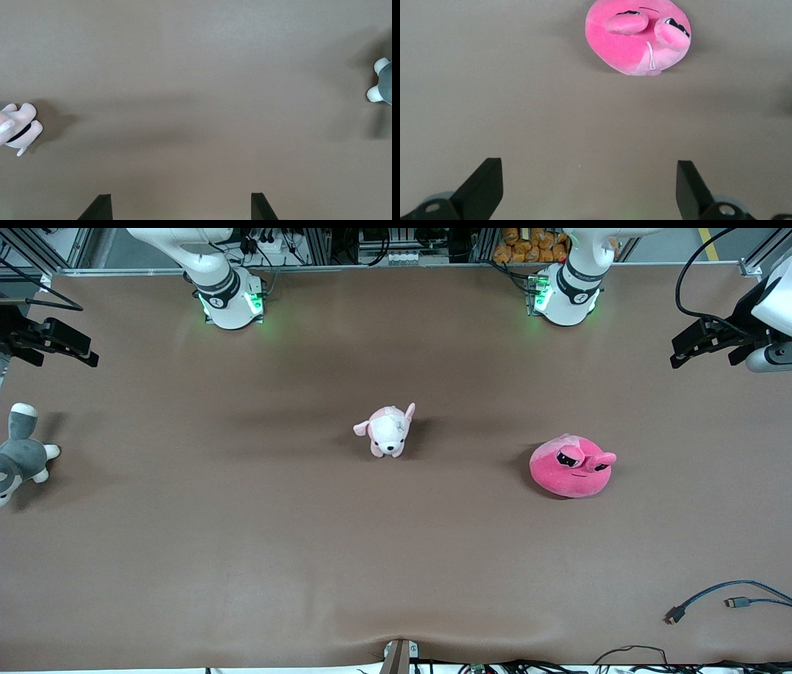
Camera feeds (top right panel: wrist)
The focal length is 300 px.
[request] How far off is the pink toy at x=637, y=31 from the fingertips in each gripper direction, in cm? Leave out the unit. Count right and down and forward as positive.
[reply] [+5.1, -9.0, +26.8]
